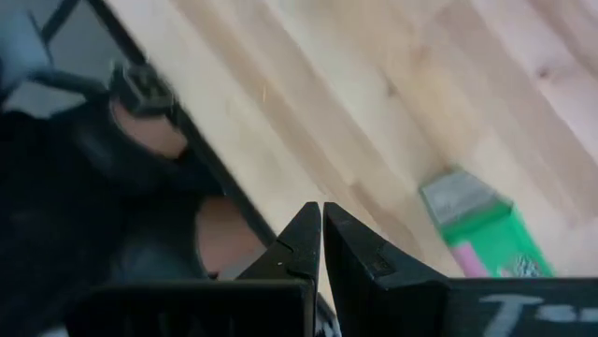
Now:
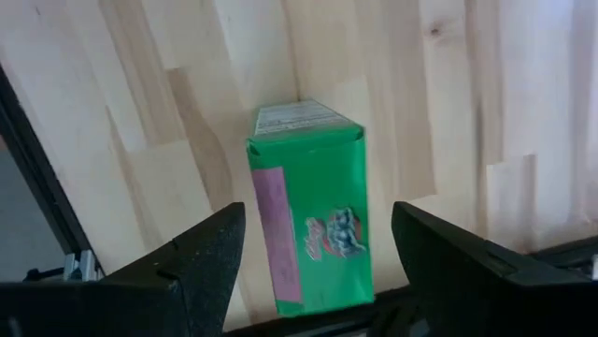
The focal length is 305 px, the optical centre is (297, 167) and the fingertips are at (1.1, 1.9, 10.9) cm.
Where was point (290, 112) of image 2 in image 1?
[451, 193]
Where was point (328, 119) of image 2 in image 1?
[483, 197]
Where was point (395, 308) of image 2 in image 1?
out of view
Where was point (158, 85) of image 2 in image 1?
[347, 197]
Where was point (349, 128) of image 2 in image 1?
[502, 208]
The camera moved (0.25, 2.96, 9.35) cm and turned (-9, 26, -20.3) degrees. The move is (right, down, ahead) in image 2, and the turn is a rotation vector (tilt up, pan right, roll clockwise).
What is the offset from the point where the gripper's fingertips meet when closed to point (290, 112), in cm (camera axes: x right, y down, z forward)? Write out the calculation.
In image 1: (451, 193)
Lens distortion: small
Corrected for the turn = (451, 193) rotated by (9, -26, 20.3) degrees = (295, 168)
Disparity in y = 168 − 112 = 56 px
Pixels from centre = 168 − 167 = 1 px
Depth = (focal length × move down − pixels from centre × move ahead) ÷ disparity = (305 × 2.96 − 1 × 9.35) ÷ 56 = (902.8 − 9.35) ÷ 56 = 893.45 ÷ 56 = 16.0 cm
Right of the camera = (x − centre x) × depth ÷ focal length = (290 − 297) × 16.0 ÷ 305 = -0.4 cm
Down from the camera = (y − centre y) × depth ÷ focal length = (112 − 167) × 16.0 ÷ 305 = -2.9 cm
Offset = (right, down, depth) − fingertips = (-0.4, -2.9, 16.0) − (1.1, 1.9, 10.9) = (-1.5, -4.8, 5.1) cm
Would closing now pinch that exact spot? no
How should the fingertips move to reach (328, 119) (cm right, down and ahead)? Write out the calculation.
In image 1: (483, 197)
Lens distortion: small
Corrected for the turn = (483, 197) rotated by (9, -26, 20.3) degrees = (317, 179)
Disparity in y = 179 − 119 = 60 px
Pixels from centre = 179 − 167 = 12 px
Depth = (focal length × move down − pixels from centre × move ahead) ÷ disparity = (305 × 2.96 − 12 × 9.35) ÷ 60 = (902.8 − 112.2) ÷ 60 = 790.6 ÷ 60 = 13.2 cm
Right of the camera = (x − centre x) × depth ÷ focal length = (328 − 297) × 13.2 ÷ 305 = 1.3 cm
Down from the camera = (y − centre y) × depth ÷ focal length = (119 − 167) × 13.2 ÷ 305 = -2.1 cm
Offset = (right, down, depth) − fingertips = (1.3, -2.1, 13.2) − (1.1, 1.9, 10.9) = (0.2, -4.0, 2.3) cm
Would closing now pinch that exact spot? no
